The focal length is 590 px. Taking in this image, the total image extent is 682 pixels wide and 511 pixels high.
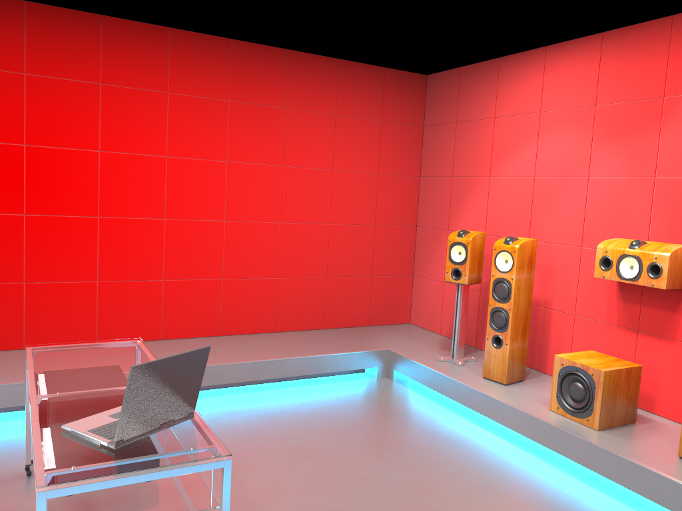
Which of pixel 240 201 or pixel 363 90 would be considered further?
pixel 363 90

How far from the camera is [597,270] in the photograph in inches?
152

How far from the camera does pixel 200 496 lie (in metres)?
2.01

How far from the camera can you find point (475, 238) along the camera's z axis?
4.56 meters

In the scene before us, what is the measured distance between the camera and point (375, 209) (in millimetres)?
5715

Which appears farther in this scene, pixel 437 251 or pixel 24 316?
pixel 437 251

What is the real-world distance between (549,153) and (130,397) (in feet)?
12.1

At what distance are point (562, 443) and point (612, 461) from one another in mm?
326

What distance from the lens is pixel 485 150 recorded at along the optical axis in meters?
5.10

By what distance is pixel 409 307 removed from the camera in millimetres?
6050

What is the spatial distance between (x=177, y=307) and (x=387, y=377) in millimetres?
1860

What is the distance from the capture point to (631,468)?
9.97 ft

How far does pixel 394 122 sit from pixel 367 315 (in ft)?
6.25

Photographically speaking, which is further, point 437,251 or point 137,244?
point 437,251

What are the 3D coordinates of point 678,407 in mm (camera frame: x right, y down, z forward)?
(2070, 934, 3624)

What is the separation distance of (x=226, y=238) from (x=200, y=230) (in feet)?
0.75

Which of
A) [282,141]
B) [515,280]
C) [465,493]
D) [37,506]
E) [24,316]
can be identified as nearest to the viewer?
[37,506]

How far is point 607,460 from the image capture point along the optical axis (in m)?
3.16

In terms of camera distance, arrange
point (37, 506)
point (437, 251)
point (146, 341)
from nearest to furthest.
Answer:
point (37, 506) → point (146, 341) → point (437, 251)

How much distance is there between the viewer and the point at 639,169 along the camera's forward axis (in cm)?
385

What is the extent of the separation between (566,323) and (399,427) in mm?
1483

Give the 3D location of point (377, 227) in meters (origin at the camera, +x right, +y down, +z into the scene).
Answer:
(0.35, -0.28, 5.75)

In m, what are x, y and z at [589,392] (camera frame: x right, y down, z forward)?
(1.46, 0.81, 3.47)
